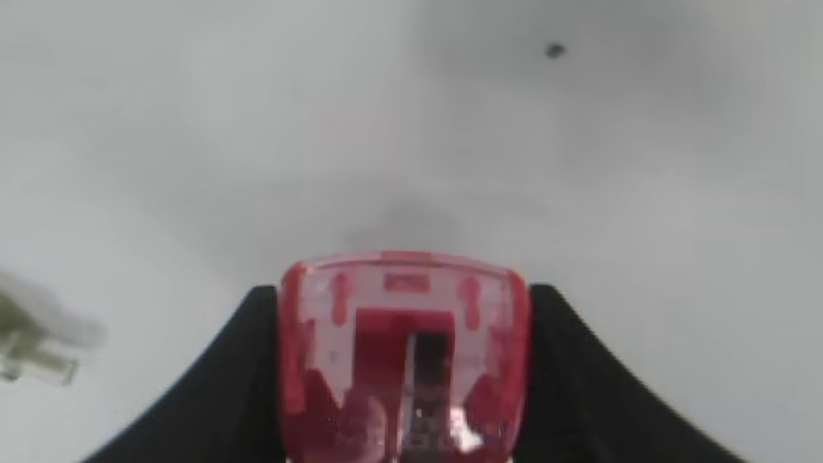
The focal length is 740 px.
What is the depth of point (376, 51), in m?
0.139
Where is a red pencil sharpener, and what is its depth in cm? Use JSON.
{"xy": [402, 384], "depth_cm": 10.3}
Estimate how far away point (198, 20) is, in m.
0.138
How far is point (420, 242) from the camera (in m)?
0.156
